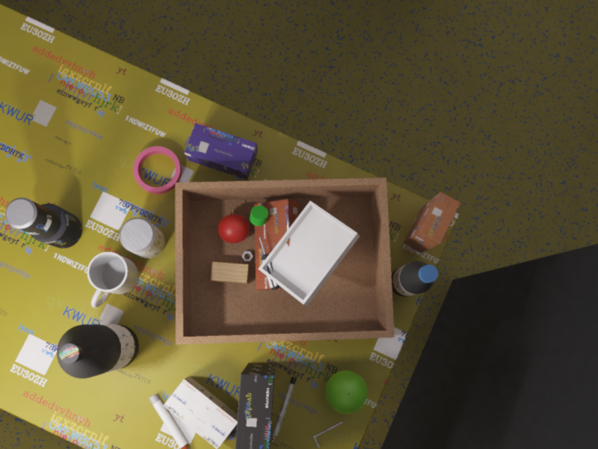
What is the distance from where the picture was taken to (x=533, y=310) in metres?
1.38

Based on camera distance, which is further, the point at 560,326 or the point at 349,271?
the point at 349,271

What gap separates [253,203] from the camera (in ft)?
4.56

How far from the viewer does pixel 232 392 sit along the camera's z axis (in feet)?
4.38

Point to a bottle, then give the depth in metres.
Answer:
(413,278), 1.204 metres

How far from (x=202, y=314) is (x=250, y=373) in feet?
1.05

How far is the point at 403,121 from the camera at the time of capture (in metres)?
2.30

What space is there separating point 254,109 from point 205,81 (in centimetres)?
19.4

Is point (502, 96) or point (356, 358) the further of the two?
point (502, 96)

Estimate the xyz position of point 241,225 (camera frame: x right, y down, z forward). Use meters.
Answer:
(-0.113, 0.002, 1.323)

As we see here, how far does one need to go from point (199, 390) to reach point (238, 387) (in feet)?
0.30

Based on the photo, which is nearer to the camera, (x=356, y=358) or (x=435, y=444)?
(x=356, y=358)

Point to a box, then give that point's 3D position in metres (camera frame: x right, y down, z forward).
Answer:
[221, 151], at (-0.153, -0.144, 1.336)

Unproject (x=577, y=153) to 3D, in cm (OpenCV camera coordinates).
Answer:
(95.0, -24.1, 230.5)

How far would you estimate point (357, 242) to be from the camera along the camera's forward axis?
1385mm

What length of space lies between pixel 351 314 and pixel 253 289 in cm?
20.5

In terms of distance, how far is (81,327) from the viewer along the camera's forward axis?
3.635ft

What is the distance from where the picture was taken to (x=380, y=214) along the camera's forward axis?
4.202 feet

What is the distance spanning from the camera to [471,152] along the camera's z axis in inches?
90.28
